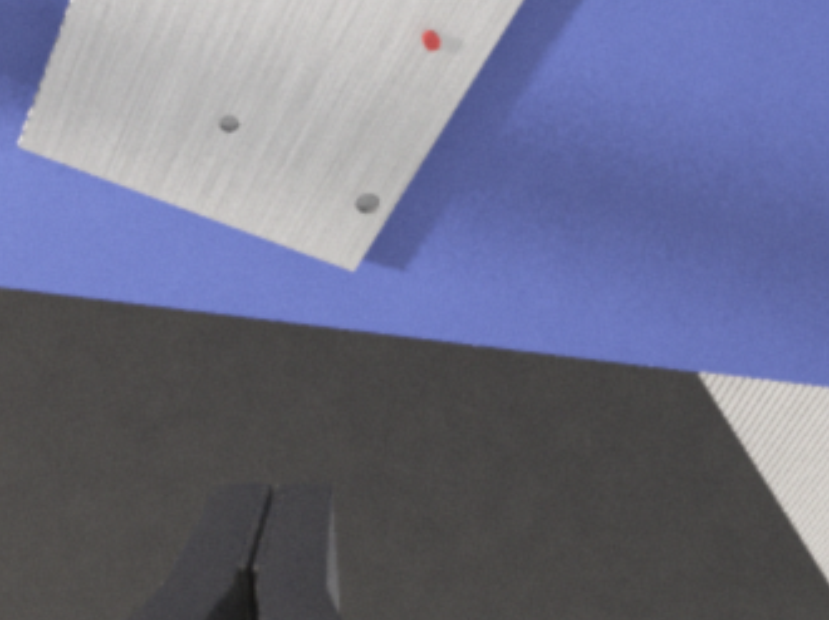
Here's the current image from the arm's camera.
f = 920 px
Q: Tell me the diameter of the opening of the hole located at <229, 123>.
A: Approximately 1 centimetre.
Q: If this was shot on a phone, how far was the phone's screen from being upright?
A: Approximately 51 degrees.
